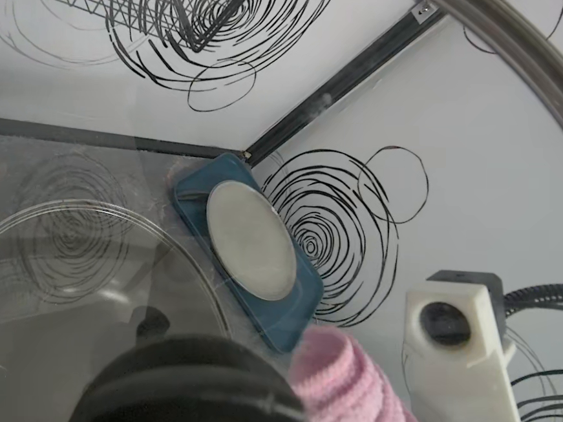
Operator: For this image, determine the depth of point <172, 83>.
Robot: 61.6 cm
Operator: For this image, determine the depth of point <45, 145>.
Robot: 51.6 cm
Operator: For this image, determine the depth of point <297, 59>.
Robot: 71.4 cm
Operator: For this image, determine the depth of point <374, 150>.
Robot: 80.4 cm
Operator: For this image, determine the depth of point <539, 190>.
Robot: 68.9 cm
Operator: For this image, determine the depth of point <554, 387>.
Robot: 68.4 cm
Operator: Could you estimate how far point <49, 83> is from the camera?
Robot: 50.3 cm
